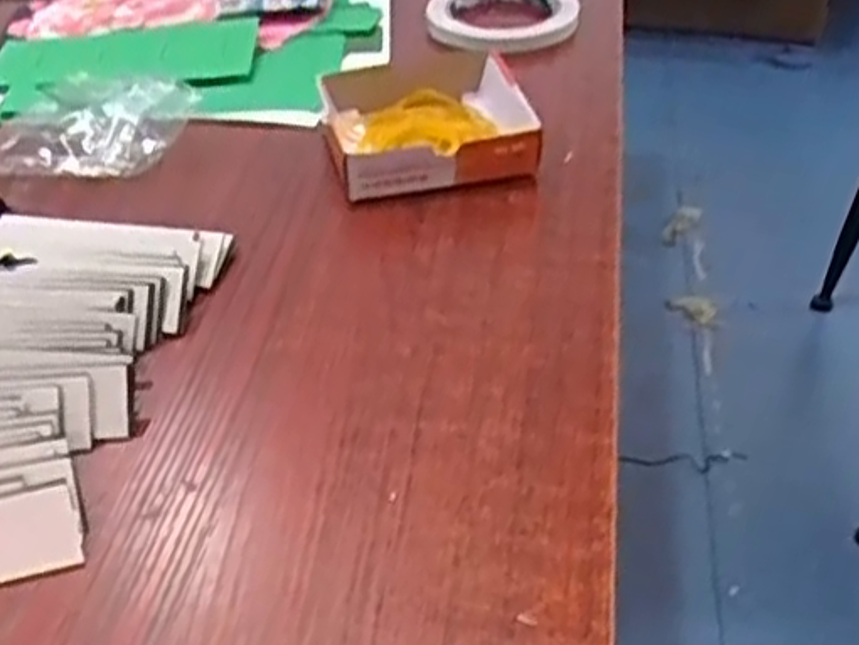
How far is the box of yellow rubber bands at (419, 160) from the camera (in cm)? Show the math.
Opposite edges: (325, 141), (535, 110)
Actual span ≈ 12.3 cm
Apparent span = √((535 − 325)² + (141 − 110)²) = 212 px
Focal length ≈ 1080 px
Depth = focal length × actual span ÷ apparent span = 1080 × 12.3 ÷ 212 = 62.7 cm
